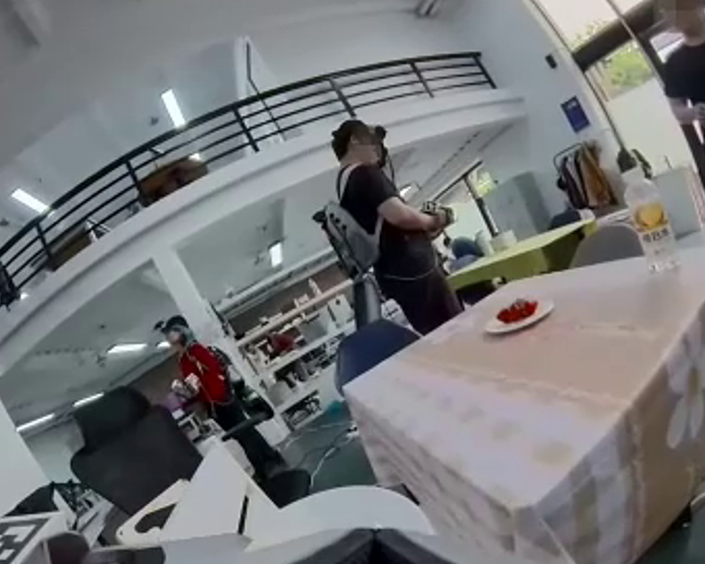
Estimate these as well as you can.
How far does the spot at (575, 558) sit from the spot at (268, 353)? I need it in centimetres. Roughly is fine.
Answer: 360 cm
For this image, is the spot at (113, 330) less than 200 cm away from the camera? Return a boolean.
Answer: false
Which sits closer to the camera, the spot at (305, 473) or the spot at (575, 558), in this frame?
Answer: the spot at (575, 558)
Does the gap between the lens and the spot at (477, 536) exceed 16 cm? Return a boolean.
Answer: true
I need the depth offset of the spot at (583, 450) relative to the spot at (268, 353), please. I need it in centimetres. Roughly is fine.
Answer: -333 cm
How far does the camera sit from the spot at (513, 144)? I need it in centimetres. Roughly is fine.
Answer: 468 cm
